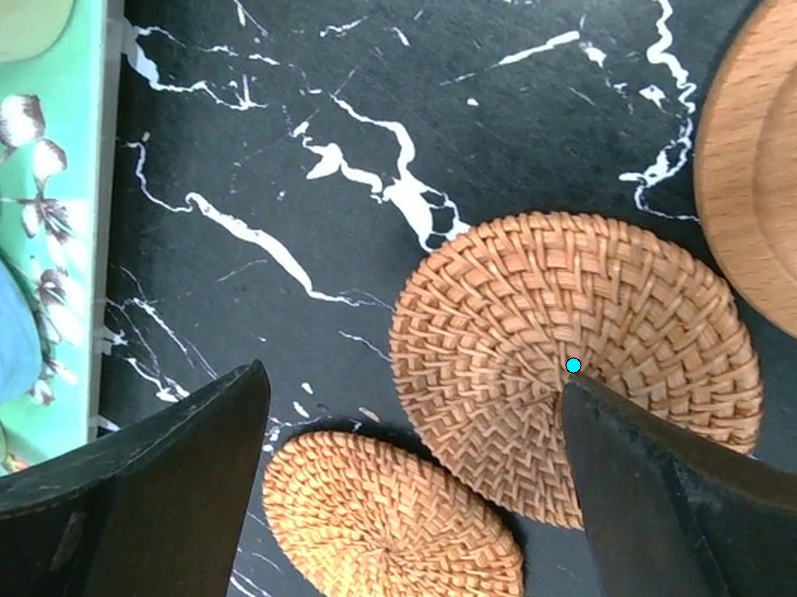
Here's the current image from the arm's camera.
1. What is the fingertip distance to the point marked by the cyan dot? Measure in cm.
Around 4.1 centimetres
